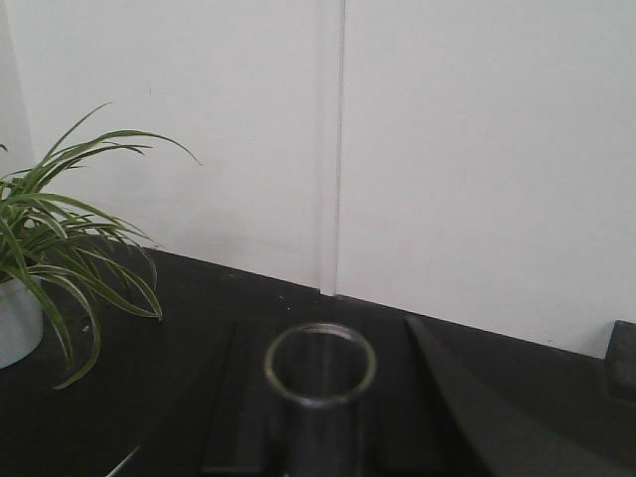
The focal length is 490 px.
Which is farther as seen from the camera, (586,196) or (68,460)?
(586,196)

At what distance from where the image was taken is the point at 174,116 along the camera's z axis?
907mm

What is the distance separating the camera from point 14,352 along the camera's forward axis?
67.4 centimetres

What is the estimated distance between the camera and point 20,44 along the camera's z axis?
101.6cm

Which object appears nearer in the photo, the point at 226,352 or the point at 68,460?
the point at 226,352

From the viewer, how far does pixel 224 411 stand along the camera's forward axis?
0.08m

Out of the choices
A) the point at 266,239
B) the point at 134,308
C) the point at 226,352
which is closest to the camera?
the point at 226,352

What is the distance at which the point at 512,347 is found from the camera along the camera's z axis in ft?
2.41

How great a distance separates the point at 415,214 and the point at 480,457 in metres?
0.71

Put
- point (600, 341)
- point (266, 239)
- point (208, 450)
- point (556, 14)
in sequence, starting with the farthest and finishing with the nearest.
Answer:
point (266, 239), point (600, 341), point (556, 14), point (208, 450)

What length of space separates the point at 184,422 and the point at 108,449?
0.55 meters

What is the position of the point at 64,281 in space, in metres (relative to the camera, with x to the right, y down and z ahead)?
(-0.307, 0.071, 0.601)

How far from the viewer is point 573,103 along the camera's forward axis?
628 mm

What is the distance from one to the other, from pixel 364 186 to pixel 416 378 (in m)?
0.70

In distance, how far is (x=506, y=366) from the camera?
2.271ft

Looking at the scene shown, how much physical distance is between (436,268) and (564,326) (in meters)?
0.20

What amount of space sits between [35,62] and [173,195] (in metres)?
0.41

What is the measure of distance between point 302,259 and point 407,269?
19.4 centimetres

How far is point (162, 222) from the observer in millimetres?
1007

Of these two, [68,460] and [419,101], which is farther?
[419,101]

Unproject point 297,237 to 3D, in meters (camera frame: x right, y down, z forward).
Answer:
(-0.035, 0.024, 0.876)

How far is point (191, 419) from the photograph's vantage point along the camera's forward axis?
0.08 metres

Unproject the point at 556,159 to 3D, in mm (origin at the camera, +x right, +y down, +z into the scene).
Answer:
(317, -85, 657)
